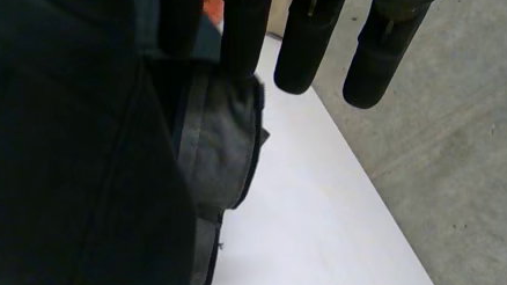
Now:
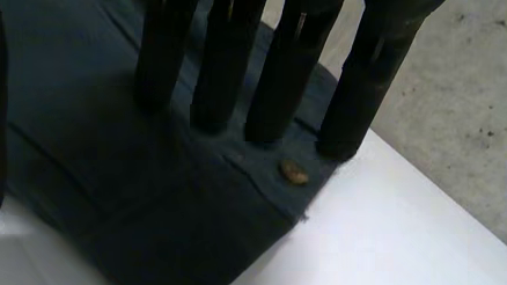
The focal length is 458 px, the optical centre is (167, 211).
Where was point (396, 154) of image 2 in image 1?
[428, 282]
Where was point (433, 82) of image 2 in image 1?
[486, 226]
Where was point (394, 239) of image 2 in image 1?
out of view
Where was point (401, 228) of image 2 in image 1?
out of view
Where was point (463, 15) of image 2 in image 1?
out of view
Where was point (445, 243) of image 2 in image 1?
out of view
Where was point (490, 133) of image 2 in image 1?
out of view
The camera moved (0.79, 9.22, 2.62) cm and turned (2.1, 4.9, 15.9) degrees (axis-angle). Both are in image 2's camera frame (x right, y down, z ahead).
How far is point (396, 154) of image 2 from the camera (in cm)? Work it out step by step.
In image 1: (428, 282)
Lens distortion: small
Without the rotation = (428, 282) rotated by (-2.1, -4.9, -15.9) degrees = (391, 229)
Disparity in y = 229 - 154 = 75 px
Pixels from centre = 229 - 211 = 18 px
Depth = (focal length * move down - pixels from centre * move ahead) / disparity = (458 * 9.22 - 18 * 2.62) / 75 = (4222.76 - 47.16) / 75 = 4175.6 / 75 = 55.7 cm
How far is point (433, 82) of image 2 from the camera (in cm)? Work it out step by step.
In image 1: (486, 226)
Lens distortion: too large to triangulate
Depth ~ 53.5 cm
